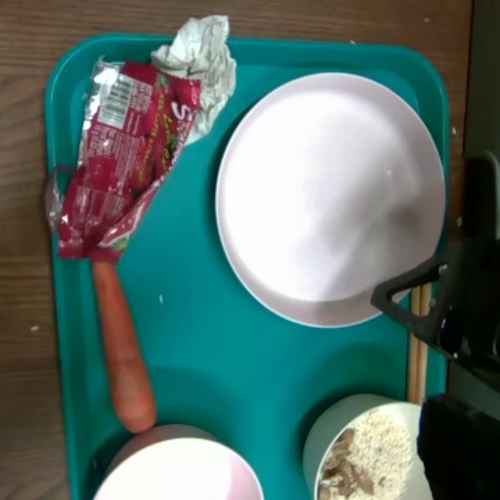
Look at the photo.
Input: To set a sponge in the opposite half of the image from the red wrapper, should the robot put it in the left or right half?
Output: Right
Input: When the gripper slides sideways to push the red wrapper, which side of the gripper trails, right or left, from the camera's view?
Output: Right
